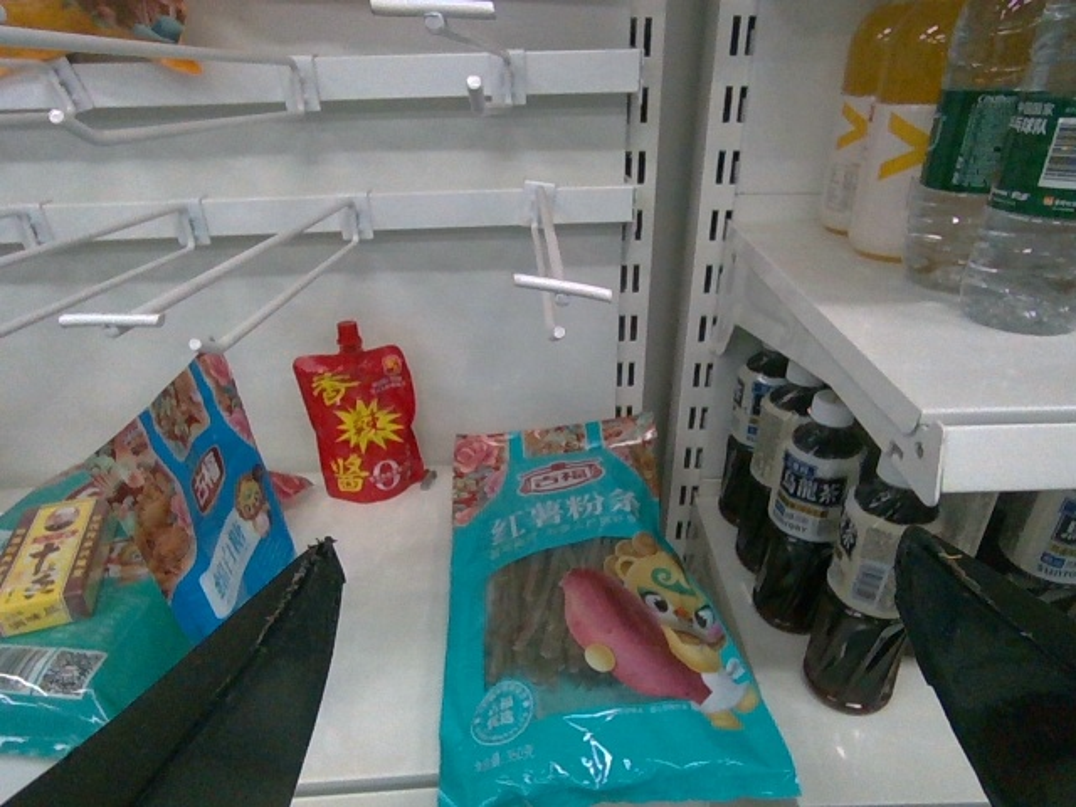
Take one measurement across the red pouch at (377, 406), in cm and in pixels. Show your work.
Actual span ≈ 9.4 cm
Endpoints: (312, 424), (414, 397)
Apparent span = √((414 - 312)² + (424 - 397)²) = 106 px
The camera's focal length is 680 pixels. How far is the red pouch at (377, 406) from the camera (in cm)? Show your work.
Distance from the camera = focal length × actual span / apparent span = 680 × 9.4 / 106 = 60.3 cm
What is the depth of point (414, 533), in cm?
60.4
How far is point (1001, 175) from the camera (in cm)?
34.6
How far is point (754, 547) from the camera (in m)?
0.608
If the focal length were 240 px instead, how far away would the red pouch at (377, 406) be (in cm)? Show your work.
Distance from the camera = focal length × actual span / apparent span = 240 × 9.4 / 106 = 21.3 cm
